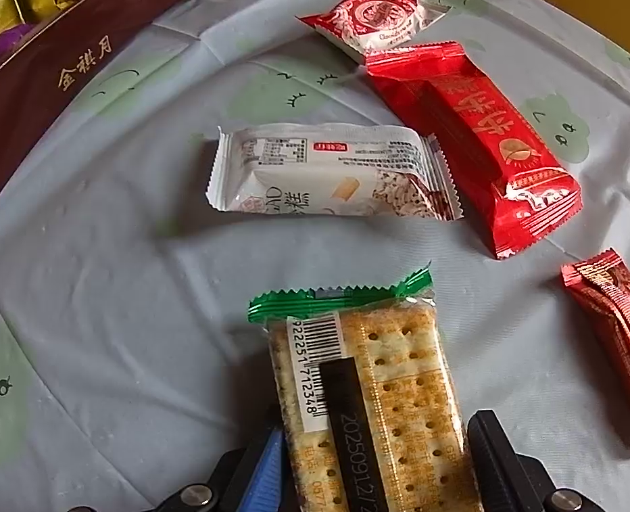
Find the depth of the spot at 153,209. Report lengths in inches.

Roughly 6.1 in.

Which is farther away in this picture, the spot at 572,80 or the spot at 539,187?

Probably the spot at 572,80.

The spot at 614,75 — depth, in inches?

Looks like 8.7 in.

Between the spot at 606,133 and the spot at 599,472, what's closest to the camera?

Pretty sure it's the spot at 599,472.

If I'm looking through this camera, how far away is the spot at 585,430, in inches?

4.4 in or so.

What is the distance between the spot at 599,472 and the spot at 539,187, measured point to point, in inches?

Somewhere around 4.5 in.

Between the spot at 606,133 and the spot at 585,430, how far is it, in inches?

About 6.7 in apart.

